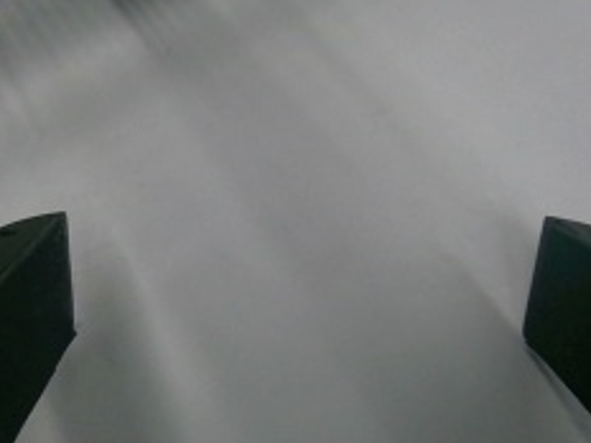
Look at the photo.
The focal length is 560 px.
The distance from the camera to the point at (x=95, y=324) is 0.11 metres.
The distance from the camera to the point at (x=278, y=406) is 0.10 metres.
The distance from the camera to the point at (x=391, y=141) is 0.13 metres.
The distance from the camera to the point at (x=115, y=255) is 0.11 metres.
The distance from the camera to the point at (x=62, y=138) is 0.12 metres.
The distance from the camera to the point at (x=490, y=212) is 0.12 metres.
